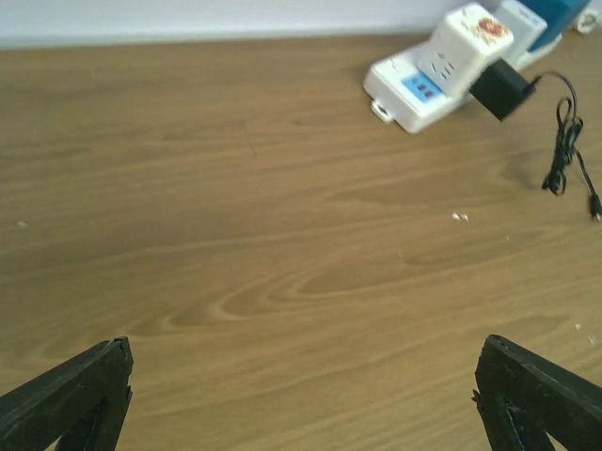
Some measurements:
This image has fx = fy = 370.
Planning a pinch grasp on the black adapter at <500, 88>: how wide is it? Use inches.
1.8

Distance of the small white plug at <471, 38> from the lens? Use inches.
13.0

